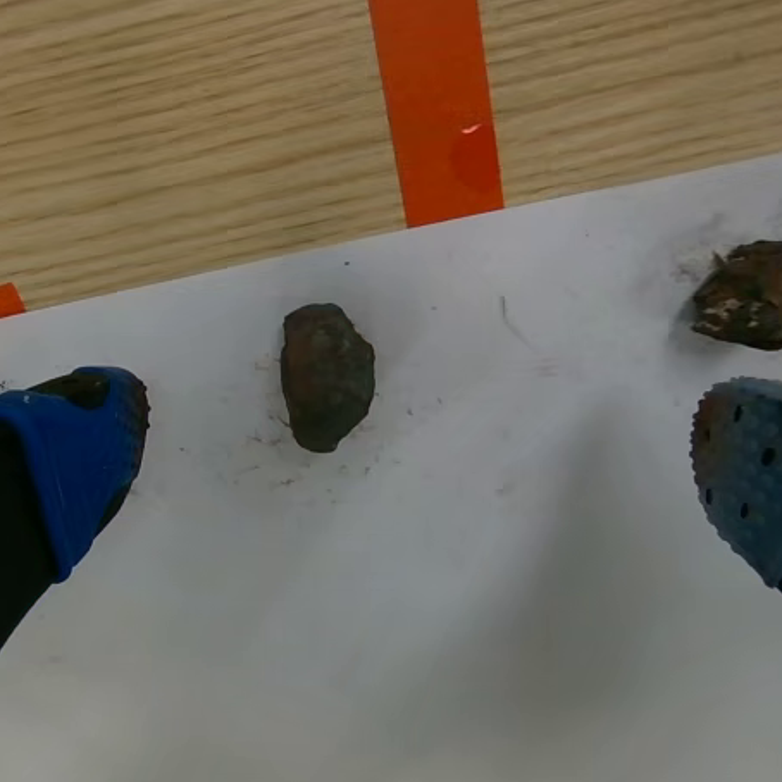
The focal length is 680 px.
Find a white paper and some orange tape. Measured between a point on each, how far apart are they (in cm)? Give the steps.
White paper: pixel (476, 657), depth ≈ 17.6 cm
Orange tape: pixel (433, 86), depth ≈ 13.0 cm
Difference across the image ≈ 12.9 cm
Depth difference = 17.6 − 13.0 = 4.6 cm
Total distance = √(difference across the image² + depth difference²) = √(12.9² + 4.6²) = 13.7 cm
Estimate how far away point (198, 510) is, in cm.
15.9
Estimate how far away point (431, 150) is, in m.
0.134
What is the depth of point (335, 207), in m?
0.137
